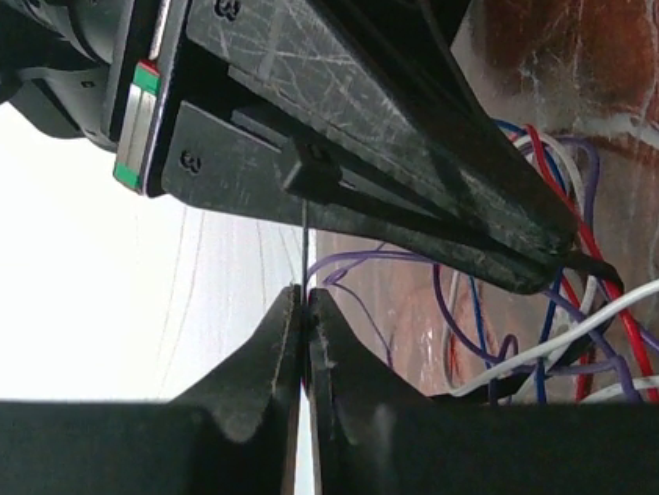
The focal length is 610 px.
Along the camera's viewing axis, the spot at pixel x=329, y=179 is 10 centimetres out.
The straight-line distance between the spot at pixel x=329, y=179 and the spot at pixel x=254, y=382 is 3 centimetres.
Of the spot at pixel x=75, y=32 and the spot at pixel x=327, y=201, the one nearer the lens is the spot at pixel x=327, y=201.
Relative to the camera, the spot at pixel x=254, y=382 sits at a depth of 9 centimetres.
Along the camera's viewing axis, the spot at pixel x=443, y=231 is 10 centimetres out.
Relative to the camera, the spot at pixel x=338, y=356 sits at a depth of 10 centimetres.
